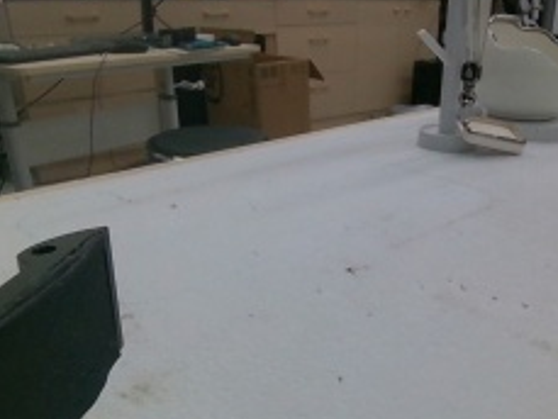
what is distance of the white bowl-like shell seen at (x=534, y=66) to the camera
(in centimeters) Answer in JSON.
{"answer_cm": 51.4}
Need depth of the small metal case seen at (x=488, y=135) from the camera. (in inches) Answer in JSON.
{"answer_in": 19.3}
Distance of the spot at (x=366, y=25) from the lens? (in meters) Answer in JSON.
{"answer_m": 3.031}
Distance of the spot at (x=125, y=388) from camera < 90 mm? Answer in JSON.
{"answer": false}
